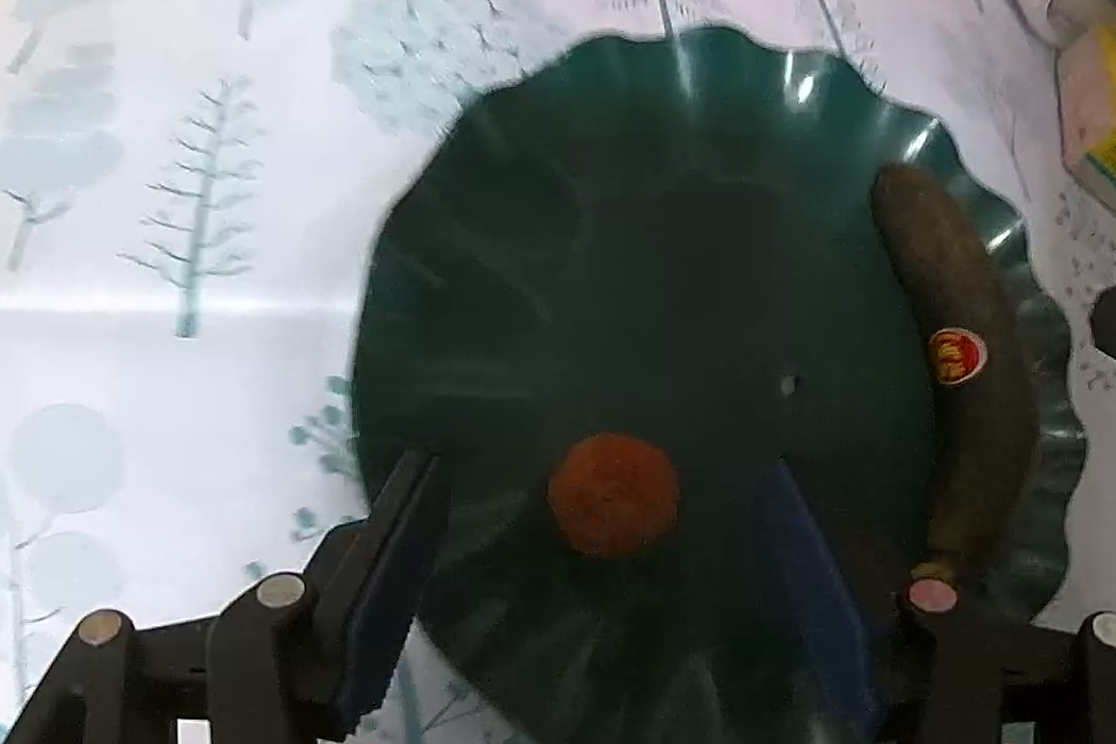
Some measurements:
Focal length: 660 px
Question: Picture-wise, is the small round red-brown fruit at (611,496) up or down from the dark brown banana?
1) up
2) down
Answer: 2

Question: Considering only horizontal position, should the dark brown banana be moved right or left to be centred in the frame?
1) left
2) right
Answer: 1

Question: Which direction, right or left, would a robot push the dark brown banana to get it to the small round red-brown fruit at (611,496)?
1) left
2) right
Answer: 1

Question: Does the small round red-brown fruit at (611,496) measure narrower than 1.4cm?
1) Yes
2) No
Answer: 2

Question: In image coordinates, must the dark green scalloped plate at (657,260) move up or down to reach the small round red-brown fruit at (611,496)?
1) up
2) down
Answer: 2

